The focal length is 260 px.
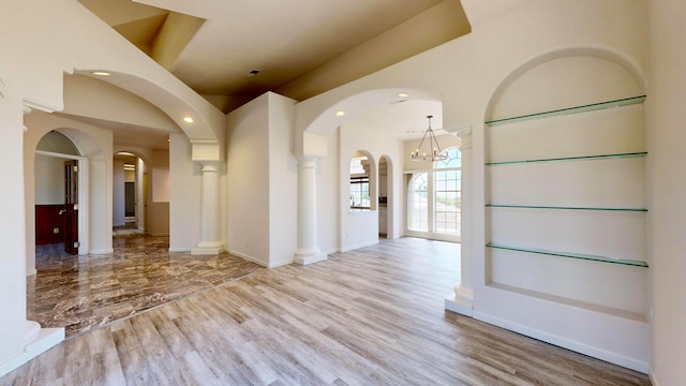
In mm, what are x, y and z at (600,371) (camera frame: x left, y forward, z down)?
(-1820, 1815, 1260)

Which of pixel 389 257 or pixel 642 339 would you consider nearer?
pixel 642 339

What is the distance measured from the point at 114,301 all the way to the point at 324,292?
2477mm

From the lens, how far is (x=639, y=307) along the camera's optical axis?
192 cm

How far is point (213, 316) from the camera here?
2695 mm

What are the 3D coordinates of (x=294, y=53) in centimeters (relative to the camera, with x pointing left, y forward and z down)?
(81, 426, -232)

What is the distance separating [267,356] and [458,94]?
9.83ft

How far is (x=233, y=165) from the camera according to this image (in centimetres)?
533

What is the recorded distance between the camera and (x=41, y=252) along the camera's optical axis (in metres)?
5.51

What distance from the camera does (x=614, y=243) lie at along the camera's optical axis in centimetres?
201

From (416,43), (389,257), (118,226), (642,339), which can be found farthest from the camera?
(118,226)

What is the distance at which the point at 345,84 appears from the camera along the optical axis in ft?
13.2

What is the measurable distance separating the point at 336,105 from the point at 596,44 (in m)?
2.88

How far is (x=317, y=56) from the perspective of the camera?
441 cm

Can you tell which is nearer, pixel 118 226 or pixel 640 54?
pixel 640 54

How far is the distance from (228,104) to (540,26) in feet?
19.3

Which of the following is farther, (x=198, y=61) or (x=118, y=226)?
(x=118, y=226)

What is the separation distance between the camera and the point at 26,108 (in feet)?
6.65

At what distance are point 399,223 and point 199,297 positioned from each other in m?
5.66

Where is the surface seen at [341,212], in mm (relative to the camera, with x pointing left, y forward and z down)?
(36, 5711, 440)

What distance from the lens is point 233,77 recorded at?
5.06 m

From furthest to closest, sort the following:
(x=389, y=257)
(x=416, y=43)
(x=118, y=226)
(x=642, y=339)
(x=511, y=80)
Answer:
(x=118, y=226), (x=389, y=257), (x=416, y=43), (x=511, y=80), (x=642, y=339)

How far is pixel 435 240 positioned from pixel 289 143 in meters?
4.85
